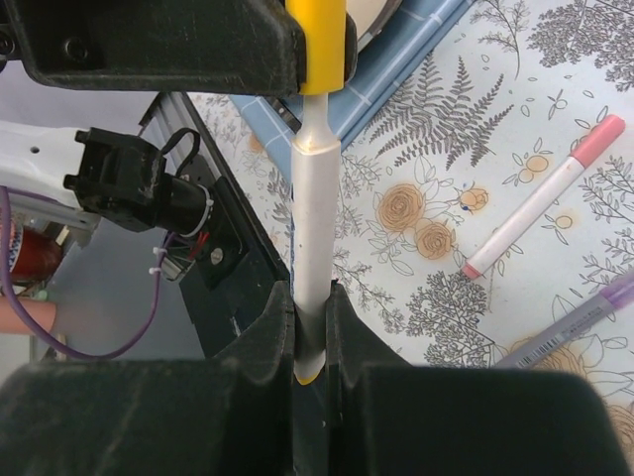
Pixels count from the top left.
Input: Determine whether point (290, 56) is located at a distance greater than 4 cm from the camera. (yes/no)
Output: yes
Input: Say the depth of point (261, 202).
Output: Close to 41.7 cm.
Input: Checking: how far is point (332, 119) from my camera right now?
Output: 36.4 cm or so.
Input: What distance separates point (595, 176) from the camera?
Output: It's about 22.6 cm away.
